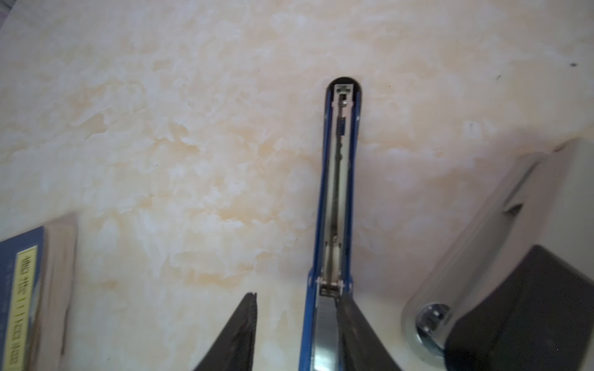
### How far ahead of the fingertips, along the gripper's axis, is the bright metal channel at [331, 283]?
Roughly 28 mm.

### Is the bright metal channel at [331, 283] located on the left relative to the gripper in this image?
No.

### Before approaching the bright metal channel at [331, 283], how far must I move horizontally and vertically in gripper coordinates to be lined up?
Right 24 mm, down 22 mm.

